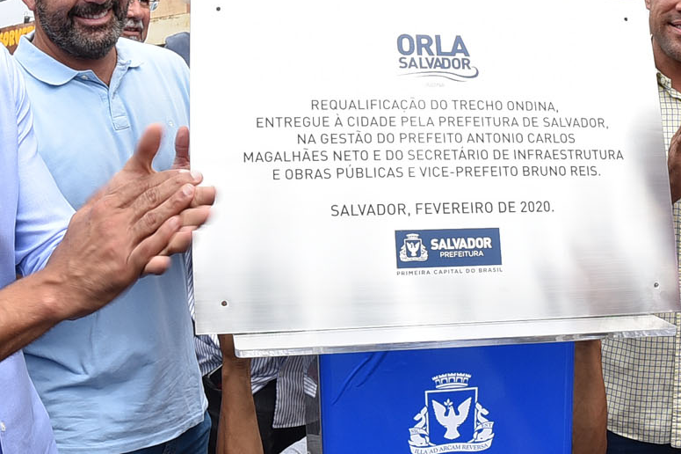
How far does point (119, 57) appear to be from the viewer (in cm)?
266

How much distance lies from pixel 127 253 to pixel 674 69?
1.87 metres

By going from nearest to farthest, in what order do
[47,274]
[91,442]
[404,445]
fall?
[47,274] → [404,445] → [91,442]

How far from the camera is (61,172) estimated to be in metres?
2.44

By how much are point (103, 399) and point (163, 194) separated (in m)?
0.87

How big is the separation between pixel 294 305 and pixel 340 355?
0.23m

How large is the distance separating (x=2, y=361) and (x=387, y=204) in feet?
2.28

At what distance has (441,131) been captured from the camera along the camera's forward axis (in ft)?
5.90

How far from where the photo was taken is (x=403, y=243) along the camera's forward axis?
5.76ft

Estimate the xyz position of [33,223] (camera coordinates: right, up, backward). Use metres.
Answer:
(-0.60, 0.01, -1.99)

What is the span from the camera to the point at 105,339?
7.71 feet

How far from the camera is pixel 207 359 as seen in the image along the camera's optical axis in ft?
10.8

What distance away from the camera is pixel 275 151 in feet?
5.67

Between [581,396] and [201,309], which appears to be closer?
[201,309]

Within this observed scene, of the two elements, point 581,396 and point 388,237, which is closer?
point 388,237

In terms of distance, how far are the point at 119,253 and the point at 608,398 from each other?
1676 millimetres

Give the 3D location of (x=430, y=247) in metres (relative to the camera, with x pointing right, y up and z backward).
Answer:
(0.16, -0.04, -1.76)

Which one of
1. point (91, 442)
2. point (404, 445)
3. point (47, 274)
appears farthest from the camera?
point (91, 442)

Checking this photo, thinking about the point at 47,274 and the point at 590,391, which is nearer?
the point at 47,274

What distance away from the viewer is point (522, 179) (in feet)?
5.95

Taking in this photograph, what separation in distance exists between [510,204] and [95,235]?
0.73 m

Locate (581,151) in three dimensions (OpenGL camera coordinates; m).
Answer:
(0.46, 0.14, -1.85)

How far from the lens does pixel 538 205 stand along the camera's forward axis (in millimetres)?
1813
